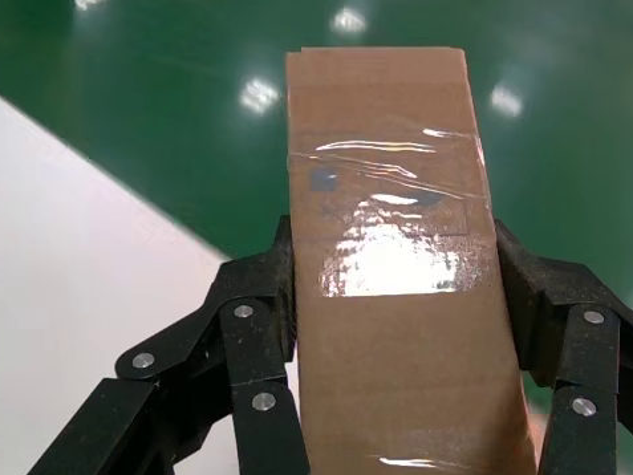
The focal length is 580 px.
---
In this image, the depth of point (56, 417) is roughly twenty-five inches.
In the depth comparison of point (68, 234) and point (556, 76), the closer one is point (68, 234).
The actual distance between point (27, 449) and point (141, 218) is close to twelve inches.
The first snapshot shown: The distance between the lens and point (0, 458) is twenty-four inches.
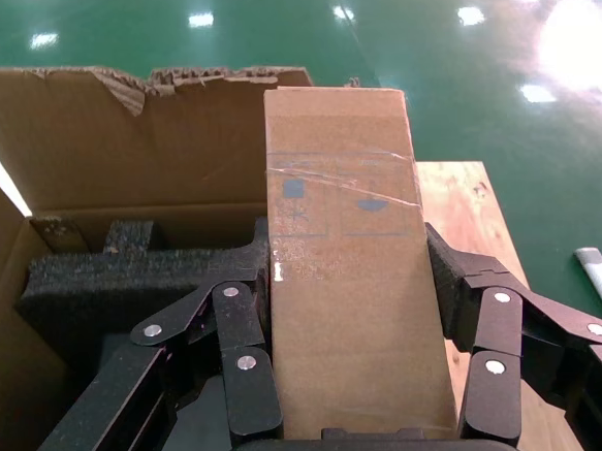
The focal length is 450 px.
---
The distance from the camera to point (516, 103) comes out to sixty-seven inches.
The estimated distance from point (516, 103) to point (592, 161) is fourteen inches.
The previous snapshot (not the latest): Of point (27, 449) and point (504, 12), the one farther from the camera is point (504, 12).
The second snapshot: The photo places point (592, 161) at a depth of sixty-two inches.
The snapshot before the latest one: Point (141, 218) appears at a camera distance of thirty-one inches.
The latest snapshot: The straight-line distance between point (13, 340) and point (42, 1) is seventy-eight inches.
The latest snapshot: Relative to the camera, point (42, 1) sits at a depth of seventy-four inches.
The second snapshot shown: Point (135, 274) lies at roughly sixteen inches from the camera.
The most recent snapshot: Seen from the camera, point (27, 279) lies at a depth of sixteen inches.
